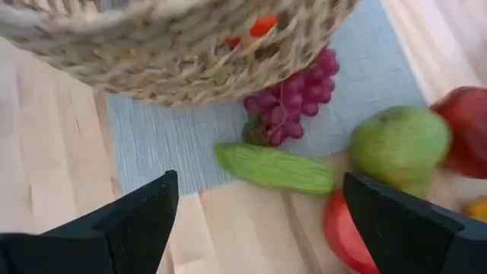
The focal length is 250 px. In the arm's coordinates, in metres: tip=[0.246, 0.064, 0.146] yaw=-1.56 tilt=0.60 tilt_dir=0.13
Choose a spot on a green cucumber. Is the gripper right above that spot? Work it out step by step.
Green cucumber: pixel (261, 164)
Where the gripper would land: (263, 190)
Error right in the image: about -0.002 m
Error up in the image: about 0.022 m
Image right, in the arm's axes = (cos(yaw), sin(yaw)) = (cos(-1.56), sin(-1.56)) = (0.011, -1.000)
Image up, in the arm's axes = (-sin(yaw), cos(yaw)) = (1.000, 0.011)
Move = error right * image right + error up * image up = -0.002 * (0.011, -1.000) + 0.022 * (1.000, 0.011) = (0.022, 0.002) m
Target = tip + move = (0.246, 0.064) + (0.022, 0.002) = (0.268, 0.066) m
Distance to move = sqrt(0.022^2 + 0.002^2) = 0.022 m
Lined up (within 0.02 m)? 0.022 >= 0.02, so no
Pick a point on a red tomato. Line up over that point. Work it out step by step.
Red tomato: pixel (345, 243)
Where the gripper would land: (263, 190)
Error right in the image: about 0.065 m
Error up in the image: about -0.043 m
Image right, in the arm's axes = (cos(yaw), sin(yaw)) = (cos(-1.56), sin(-1.56)) = (0.011, -1.000)
Image up, in the arm's axes = (-sin(yaw), cos(yaw)) = (1.000, 0.011)
Move = error right * image right + error up * image up = 0.065 * (0.011, -1.000) + (-0.043) * (1.000, 0.011) = (-0.042, -0.065) m
Target = tip + move = (0.246, 0.064) + (-0.042, -0.065) = (0.204, -0.001) m
Distance to move = sqrt((-0.042)^2 + (-0.065)^2) = 0.077 m
Lined up before moving (within 0.02 m)? 0.077 >= 0.02, so no
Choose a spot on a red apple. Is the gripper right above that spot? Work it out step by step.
Red apple: pixel (462, 107)
Where the gripper would land: (263, 190)
Error right in the image: about 0.179 m
Error up in the image: about 0.071 m
Image right, in the arm's axes = (cos(yaw), sin(yaw)) = (cos(-1.56), sin(-1.56)) = (0.011, -1.000)
Image up, in the arm's axes = (-sin(yaw), cos(yaw)) = (1.000, 0.011)
Move = error right * image right + error up * image up = 0.179 * (0.011, -1.000) + 0.071 * (1.000, 0.011) = (0.073, -0.178) m
Target = tip + move = (0.246, 0.064) + (0.073, -0.178) = (0.319, -0.114) m
Distance to move = sqrt(0.073^2 + (-0.178)^2) = 0.192 m
Lined up (within 0.02 m)? 0.192 >= 0.02, so no
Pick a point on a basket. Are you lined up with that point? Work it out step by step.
Basket: pixel (142, 48)
Where the gripper would land: (263, 190)
Error right in the image: about -0.058 m
Error up in the image: about 0.063 m
Image right, in the arm's axes = (cos(yaw), sin(yaw)) = (cos(-1.56), sin(-1.56)) = (0.011, -1.000)
Image up, in the arm's axes = (-sin(yaw), cos(yaw)) = (1.000, 0.011)
Move = error right * image right + error up * image up = -0.058 * (0.011, -1.000) + 0.063 * (1.000, 0.011) = (0.062, 0.059) m
Target = tip + move = (0.246, 0.064) + (0.062, 0.059) = (0.308, 0.123) m
Distance to move = sqrt(0.062^2 + 0.059^2) = 0.086 m
Lined up (within 0.02 m)? 0.086 >= 0.02, so no
